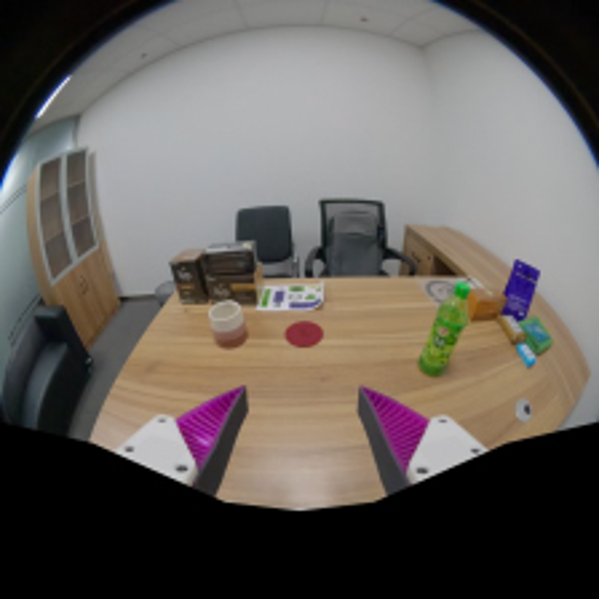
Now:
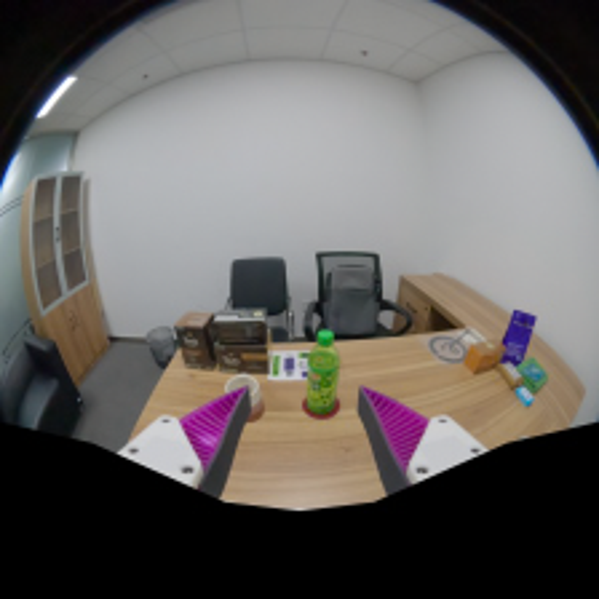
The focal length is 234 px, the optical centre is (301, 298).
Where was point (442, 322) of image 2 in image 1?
[444, 270]
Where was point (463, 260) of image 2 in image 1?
[471, 215]
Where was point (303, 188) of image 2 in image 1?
[307, 139]
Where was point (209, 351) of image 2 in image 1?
[202, 284]
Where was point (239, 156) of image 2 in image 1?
[241, 112]
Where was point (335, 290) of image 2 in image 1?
[337, 234]
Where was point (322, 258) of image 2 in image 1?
[325, 204]
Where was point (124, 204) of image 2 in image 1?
[130, 168]
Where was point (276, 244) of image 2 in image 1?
[281, 194]
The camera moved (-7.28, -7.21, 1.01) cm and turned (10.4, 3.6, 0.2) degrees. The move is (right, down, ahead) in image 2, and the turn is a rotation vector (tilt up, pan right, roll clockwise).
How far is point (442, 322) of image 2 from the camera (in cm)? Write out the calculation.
In image 1: (444, 270)
Lens distortion: too large to triangulate
Estimated depth ≈ 115.0 cm
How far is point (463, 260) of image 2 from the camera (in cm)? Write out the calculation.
In image 1: (471, 215)
Lens distortion: too large to triangulate
Estimated depth ≈ 132.2 cm
